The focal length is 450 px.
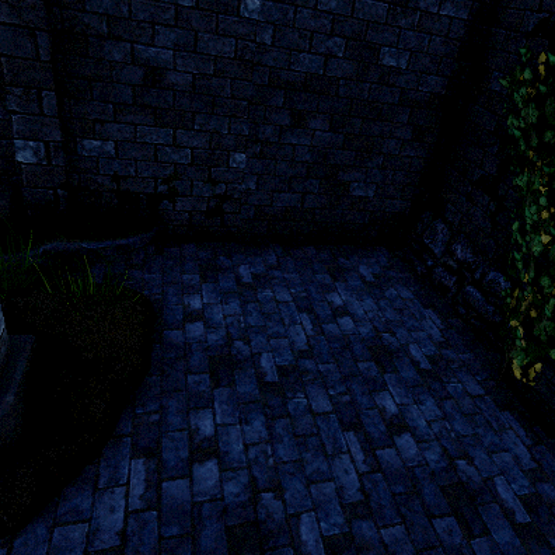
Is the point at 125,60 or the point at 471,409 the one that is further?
the point at 125,60

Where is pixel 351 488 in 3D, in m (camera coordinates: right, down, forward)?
(0.52, 1.45, 3.04)

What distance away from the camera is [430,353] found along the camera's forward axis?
14.2 ft

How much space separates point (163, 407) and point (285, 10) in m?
3.80

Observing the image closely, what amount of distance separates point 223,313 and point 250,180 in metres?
1.70

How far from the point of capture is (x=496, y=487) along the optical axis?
10.3ft

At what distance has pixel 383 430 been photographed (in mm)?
3475

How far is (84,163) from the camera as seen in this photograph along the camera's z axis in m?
4.89

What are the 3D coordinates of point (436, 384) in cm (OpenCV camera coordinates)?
(148, 98, 397)

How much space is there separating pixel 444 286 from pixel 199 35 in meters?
3.75

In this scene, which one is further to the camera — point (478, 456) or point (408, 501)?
point (478, 456)

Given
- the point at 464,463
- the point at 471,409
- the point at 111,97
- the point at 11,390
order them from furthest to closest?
the point at 111,97 → the point at 471,409 → the point at 464,463 → the point at 11,390

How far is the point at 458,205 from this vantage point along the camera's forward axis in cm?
521

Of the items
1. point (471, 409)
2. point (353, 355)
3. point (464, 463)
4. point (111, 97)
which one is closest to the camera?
point (464, 463)

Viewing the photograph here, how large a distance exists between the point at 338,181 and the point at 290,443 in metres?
3.33

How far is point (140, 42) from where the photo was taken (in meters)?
4.36

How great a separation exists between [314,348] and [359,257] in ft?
6.58

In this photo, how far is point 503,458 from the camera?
3345mm

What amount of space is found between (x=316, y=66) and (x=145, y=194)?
2.32 metres

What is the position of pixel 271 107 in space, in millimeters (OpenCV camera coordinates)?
(-33, -1841, 4880)

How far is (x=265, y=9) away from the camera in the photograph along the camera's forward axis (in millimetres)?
4360

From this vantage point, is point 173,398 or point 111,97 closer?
point 173,398

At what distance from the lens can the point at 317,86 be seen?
4.83 m
